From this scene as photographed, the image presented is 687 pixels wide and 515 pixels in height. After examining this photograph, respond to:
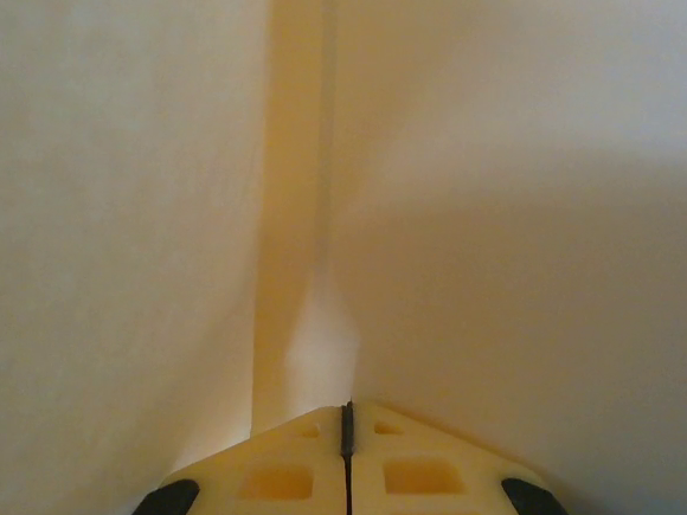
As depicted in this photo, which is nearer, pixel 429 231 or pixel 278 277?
pixel 429 231

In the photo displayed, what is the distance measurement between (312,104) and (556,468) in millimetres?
75

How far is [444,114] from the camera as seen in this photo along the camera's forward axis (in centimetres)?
7.3

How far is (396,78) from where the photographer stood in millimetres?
79

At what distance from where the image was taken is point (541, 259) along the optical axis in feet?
0.211

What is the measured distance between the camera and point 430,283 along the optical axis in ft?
0.259

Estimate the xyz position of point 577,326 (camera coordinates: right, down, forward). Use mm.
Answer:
(31, 9, 62)

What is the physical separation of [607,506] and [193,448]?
0.065m

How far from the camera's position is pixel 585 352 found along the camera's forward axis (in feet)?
0.202

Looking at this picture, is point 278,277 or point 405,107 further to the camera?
point 278,277

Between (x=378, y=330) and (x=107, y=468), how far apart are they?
0.049 meters

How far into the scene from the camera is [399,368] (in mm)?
86

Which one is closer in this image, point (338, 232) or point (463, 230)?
point (463, 230)

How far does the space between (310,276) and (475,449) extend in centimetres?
4.6

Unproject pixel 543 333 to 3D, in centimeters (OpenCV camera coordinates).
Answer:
(2.8, 1.1, 6.5)

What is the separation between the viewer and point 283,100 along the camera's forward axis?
9.4 centimetres

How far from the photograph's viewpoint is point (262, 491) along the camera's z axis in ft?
0.232

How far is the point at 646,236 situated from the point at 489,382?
0.031 meters

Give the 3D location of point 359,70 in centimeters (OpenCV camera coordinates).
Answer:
(0.3, -3.4, 8.4)

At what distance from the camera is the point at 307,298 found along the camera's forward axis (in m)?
0.100
